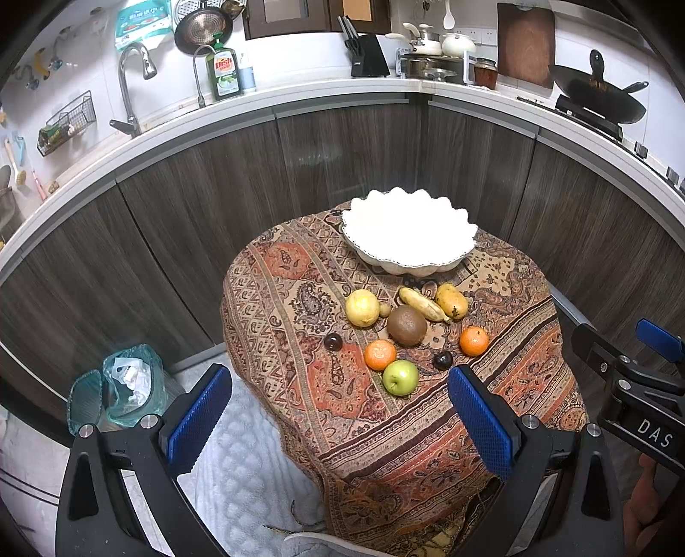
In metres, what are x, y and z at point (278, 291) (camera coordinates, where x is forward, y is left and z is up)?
(0.490, 0.116, -0.001)

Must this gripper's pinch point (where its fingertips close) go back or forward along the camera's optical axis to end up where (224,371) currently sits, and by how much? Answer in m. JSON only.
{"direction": "back", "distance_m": 0.028}

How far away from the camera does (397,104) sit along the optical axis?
1.978 ft

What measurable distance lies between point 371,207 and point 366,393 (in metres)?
0.423

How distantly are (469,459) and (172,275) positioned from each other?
78.0 centimetres

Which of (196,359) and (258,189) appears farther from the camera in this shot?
(196,359)

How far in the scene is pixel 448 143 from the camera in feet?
2.028

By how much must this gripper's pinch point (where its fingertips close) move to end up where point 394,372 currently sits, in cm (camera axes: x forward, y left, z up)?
(19.3, -7.2, -7.1)

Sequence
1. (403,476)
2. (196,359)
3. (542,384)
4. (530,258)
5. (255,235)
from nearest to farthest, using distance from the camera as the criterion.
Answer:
(403,476) < (542,384) < (530,258) < (255,235) < (196,359)

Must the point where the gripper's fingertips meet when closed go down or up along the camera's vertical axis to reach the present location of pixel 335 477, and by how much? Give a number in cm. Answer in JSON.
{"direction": "down", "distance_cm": 18.0}

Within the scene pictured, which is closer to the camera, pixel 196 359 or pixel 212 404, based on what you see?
pixel 212 404

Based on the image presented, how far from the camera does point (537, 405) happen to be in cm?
27.6

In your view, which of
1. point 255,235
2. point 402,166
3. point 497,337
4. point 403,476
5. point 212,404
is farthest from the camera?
point 402,166

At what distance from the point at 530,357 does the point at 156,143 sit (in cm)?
82.1

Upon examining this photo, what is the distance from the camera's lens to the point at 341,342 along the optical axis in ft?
1.302

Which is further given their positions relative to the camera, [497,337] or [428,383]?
[497,337]

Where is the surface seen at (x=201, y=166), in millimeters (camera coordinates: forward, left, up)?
(493, 313, 282)

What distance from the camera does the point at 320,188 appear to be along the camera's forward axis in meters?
0.690

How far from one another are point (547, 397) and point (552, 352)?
4.43 inches

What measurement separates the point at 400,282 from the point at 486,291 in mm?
174

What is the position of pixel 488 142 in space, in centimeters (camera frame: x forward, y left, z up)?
(49.7, -36.9, 36.8)

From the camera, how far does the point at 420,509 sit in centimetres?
25.6

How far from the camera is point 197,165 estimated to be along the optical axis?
19.03 inches

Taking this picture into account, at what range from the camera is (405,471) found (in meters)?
0.268

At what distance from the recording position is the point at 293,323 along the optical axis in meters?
0.435

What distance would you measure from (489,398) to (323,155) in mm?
682

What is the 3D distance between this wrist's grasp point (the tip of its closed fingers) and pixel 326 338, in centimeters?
26.5
